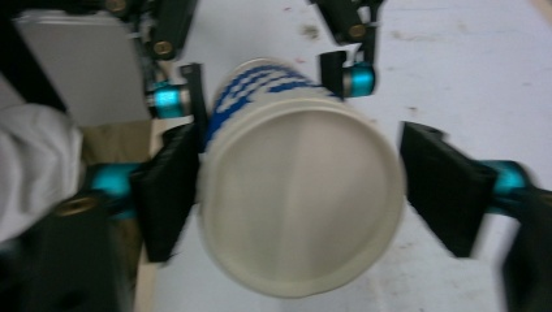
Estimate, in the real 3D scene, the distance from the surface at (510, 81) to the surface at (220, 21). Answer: 363 mm.
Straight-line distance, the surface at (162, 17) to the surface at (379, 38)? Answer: 322 mm.
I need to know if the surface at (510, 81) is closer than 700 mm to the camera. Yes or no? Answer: Yes.
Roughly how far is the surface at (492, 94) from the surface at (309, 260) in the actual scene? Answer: 352 mm.
